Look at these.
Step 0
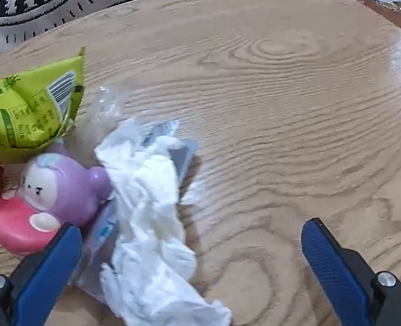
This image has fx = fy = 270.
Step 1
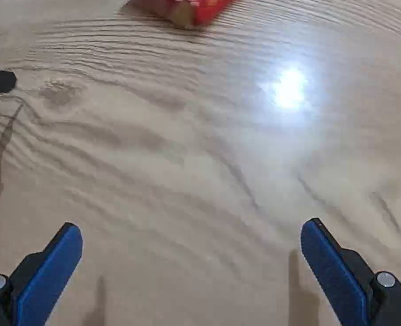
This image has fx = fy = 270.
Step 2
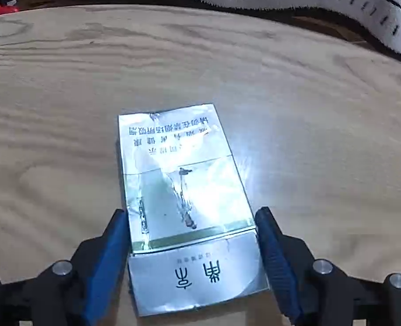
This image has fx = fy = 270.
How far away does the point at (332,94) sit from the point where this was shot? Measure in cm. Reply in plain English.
Its depth is about 17.6 centimetres.
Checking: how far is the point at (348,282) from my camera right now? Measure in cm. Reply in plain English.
6.7 centimetres.
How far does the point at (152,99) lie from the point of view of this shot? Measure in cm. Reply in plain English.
About 17.0 centimetres.
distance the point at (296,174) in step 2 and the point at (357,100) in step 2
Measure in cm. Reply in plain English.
8.9 centimetres or so.
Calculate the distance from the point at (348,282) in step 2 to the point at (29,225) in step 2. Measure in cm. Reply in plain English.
Close to 14.9 centimetres.
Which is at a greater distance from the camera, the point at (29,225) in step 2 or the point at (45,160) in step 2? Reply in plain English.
The point at (45,160) in step 2 is deeper.
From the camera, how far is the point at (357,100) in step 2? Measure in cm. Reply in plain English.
Looks like 17.5 centimetres.
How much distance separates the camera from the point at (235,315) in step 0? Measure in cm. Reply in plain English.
11.9 centimetres, roughly.
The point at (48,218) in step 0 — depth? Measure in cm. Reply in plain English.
The camera is 11.7 centimetres from the point at (48,218) in step 0.
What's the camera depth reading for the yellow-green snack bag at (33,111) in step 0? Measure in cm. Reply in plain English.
Somewhere near 13.1 centimetres.
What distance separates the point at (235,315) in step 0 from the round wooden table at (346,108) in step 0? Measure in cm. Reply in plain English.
Approximately 16.4 centimetres.
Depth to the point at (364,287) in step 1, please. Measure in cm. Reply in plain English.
It's 6.5 centimetres away.
